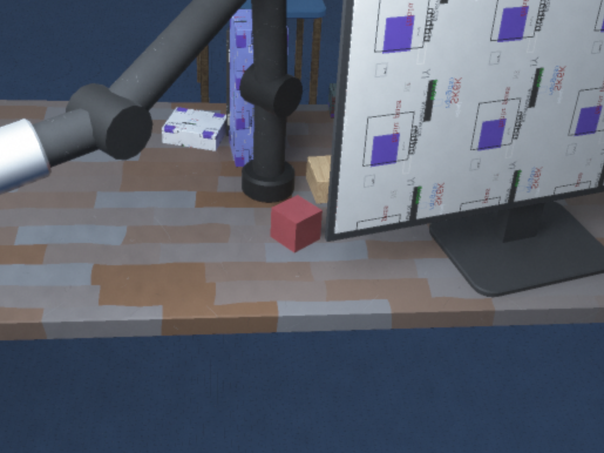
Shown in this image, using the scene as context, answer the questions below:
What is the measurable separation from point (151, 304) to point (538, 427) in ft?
4.411

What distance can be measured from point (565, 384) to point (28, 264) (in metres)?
1.548

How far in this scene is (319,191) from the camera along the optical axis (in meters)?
1.264

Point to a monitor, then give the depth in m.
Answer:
(534, 83), 1.047 m

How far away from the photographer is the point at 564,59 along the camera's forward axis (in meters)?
1.041

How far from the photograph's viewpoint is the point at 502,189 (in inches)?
44.47

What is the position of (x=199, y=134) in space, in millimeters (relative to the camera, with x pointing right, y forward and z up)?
(-154, 1367, 140)

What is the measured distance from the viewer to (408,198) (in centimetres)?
108.3

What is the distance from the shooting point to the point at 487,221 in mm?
1243

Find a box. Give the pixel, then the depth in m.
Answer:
[195,129], 1.374 m

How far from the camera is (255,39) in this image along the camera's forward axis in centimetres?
114.6

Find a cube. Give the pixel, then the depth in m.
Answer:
[296,223], 1.152 m

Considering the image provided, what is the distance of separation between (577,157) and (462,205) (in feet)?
0.561

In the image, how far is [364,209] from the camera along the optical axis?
1068mm

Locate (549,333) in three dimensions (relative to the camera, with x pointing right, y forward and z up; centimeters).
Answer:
(67.7, 240.5, -29.5)

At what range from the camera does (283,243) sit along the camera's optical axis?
3.905 ft
